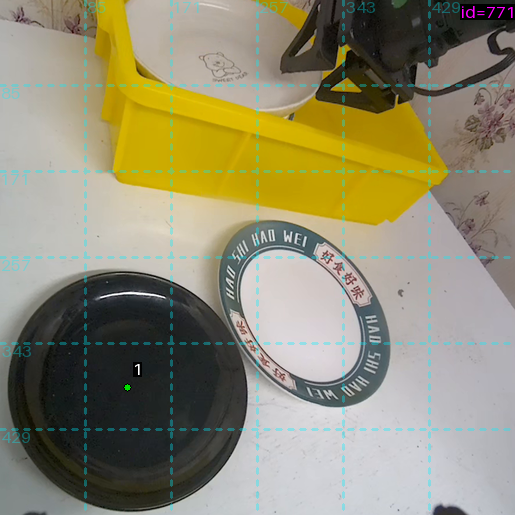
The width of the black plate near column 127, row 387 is 149 mm.
